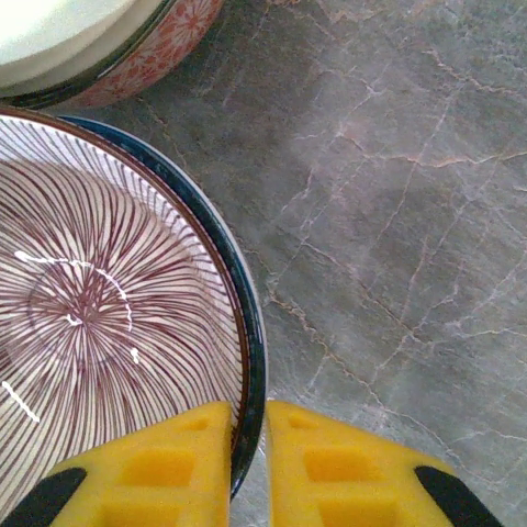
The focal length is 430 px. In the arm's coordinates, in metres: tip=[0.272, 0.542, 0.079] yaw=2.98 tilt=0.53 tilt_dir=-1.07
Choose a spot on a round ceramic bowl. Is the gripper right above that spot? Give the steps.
Round ceramic bowl: at (79, 307)
Where the gripper would land: (249, 421)
Error right in the image ~ -0.067 m
Error up in the image ~ 0.018 m
Image right, in the arm's axes = (cos(yaw), sin(yaw)) = (cos(2.98), sin(2.98)) = (-0.987, 0.161)
Image up, in the arm's axes = (-sin(yaw), cos(yaw)) = (-0.161, -0.987)
Move = error right * image right + error up * image up = -0.067 * (-0.987, 0.161) + 0.018 * (-0.161, -0.987) = (0.063, -0.029) m
Goal = tip + move = (0.272, 0.542) + (0.063, -0.029) = (0.335, 0.513) m
Distance to move = sqrt(0.063**2 + (-0.029)**2) = 0.069 m
Lined up (within 0.02 m)? 0.069 >= 0.02, so no
